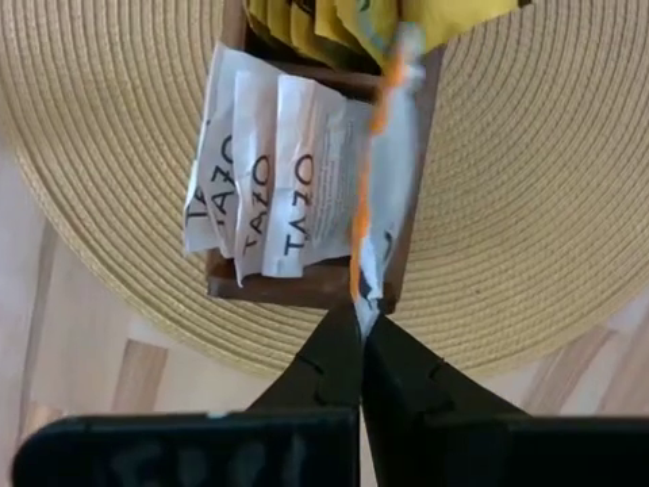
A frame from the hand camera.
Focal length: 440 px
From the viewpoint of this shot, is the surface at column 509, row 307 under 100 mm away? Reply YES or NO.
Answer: NO
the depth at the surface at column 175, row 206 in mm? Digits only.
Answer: 214
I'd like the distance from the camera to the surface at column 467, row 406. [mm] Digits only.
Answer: 60
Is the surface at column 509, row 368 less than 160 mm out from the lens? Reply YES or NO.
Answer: NO
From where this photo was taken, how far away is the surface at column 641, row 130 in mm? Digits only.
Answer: 214
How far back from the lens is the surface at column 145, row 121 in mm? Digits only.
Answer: 205
